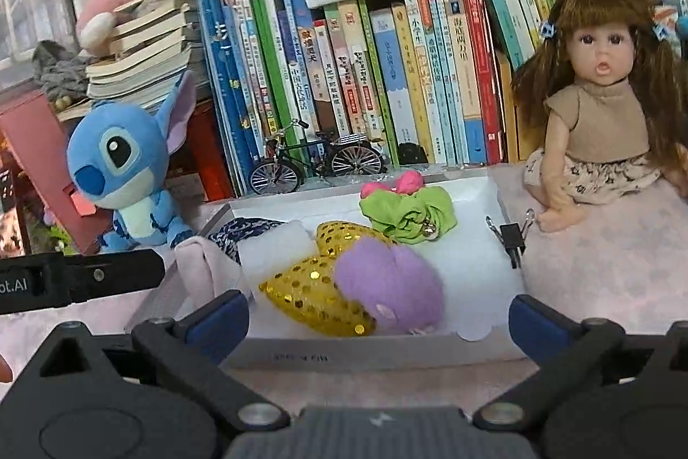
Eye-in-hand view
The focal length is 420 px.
**Question:** I want to know how far the black binder clip seen at [509, 238] is from the pink cloth-covered table seen at [665, 285]. Round it.
**Answer:** My estimate is 5 in.

**Question:** Width across the purple plush heart seen at [393, 282], please. Round it.
**Answer:** I'd put it at 3 in.

**Question:** depth from camera for the shallow tray seen at [364, 354]
Round it.
**Answer:** Looks like 10 in.

**Question:** The pink bow seen at [409, 182] from the gold sequin heart seen at [316, 291], distance? Round it.
**Answer:** ~7 in

**Question:** Find the distance between the pink bow seen at [409, 182] and the camera. Round it.
**Answer:** About 16 in from the camera.

**Question:** In this image, which is closer: the pink cloth-covered table seen at [665, 285] or the miniature bicycle seen at [316, 162]?
**Answer:** The pink cloth-covered table is nearer the lens.

